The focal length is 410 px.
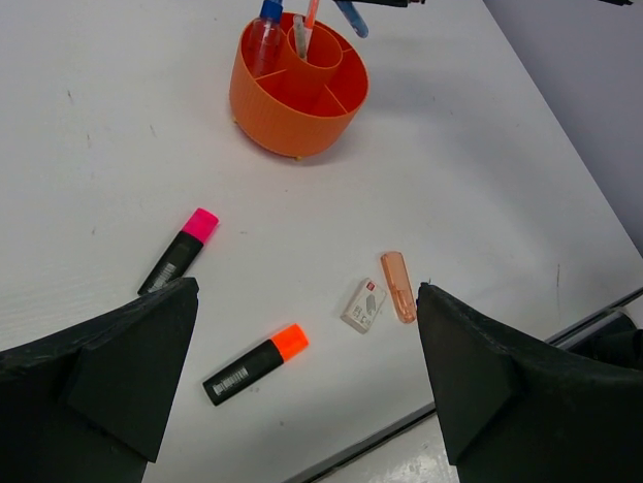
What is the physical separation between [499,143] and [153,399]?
68.0cm

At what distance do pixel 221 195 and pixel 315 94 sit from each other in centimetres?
15.0

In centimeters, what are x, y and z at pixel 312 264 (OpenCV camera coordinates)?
(-1.0, 2.6, 44.8)

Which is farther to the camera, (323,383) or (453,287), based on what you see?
(453,287)

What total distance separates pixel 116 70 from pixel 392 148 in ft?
1.16

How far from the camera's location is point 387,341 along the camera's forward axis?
447mm

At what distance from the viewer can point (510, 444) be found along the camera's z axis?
0.245ft

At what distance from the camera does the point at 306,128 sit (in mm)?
427

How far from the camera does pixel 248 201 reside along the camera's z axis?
0.45 meters

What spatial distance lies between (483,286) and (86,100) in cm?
51.5

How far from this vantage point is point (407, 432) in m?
0.41

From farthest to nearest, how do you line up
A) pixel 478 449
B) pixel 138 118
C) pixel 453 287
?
pixel 453 287, pixel 138 118, pixel 478 449

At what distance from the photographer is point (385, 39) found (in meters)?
0.66

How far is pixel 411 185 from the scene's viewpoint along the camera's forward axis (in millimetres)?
551

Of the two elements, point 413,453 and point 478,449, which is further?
point 413,453

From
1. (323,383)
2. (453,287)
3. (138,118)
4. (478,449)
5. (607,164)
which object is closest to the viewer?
(478,449)

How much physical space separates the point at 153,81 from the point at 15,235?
0.22 meters

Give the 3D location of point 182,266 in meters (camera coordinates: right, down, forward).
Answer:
(-0.131, 0.024, 0.380)

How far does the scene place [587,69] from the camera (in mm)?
749

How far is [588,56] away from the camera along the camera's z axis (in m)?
0.74

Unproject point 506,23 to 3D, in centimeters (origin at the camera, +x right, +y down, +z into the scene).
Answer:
(39.5, -46.7, 86.3)

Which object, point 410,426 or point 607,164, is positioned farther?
point 607,164

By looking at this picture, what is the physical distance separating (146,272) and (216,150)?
161mm
